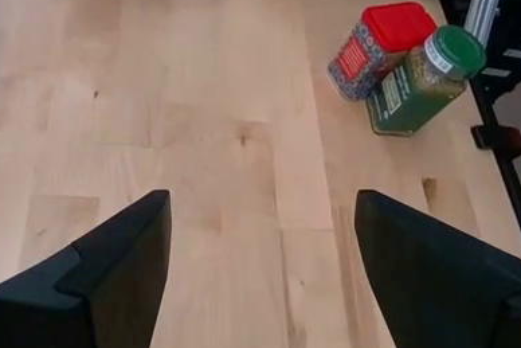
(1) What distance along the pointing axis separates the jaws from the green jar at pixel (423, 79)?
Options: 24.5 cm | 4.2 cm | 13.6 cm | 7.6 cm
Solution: 24.5 cm
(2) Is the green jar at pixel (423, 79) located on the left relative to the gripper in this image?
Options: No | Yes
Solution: No
